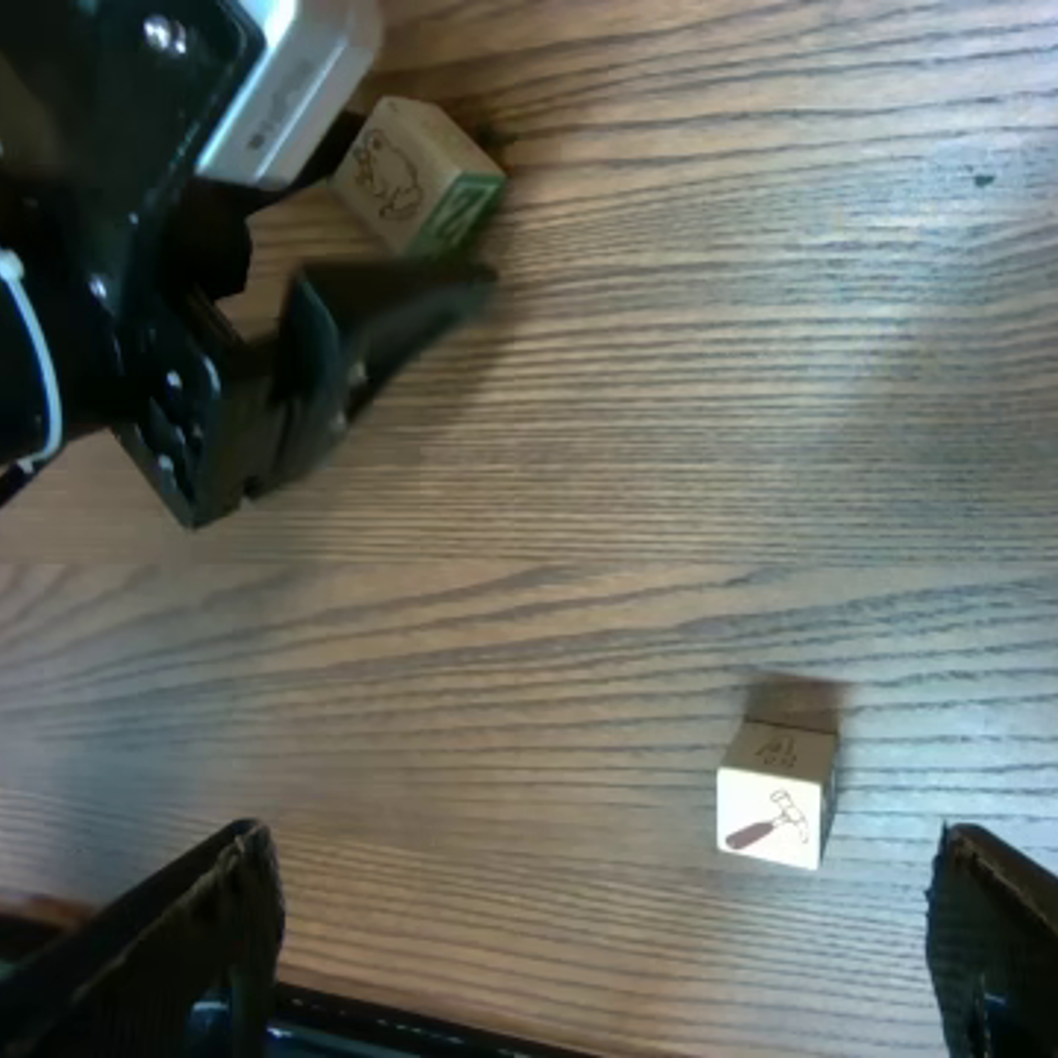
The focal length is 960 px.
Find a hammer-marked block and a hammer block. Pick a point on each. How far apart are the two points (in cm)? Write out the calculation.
Hammer-marked block: pixel (415, 177), depth ≈ 25.6 cm
Hammer block: pixel (774, 812), depth ≈ 27.4 cm
Difference in the image plane ≈ 20.2 cm
Depth difference = 27.4 - 25.6 = 1.8 cm
Distance = √(difference in the image plane² + depth difference²) = √(20.2² + 1.8²) = 20.3 cm
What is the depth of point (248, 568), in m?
0.37
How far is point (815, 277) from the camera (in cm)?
25.4
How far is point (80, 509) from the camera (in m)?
0.39
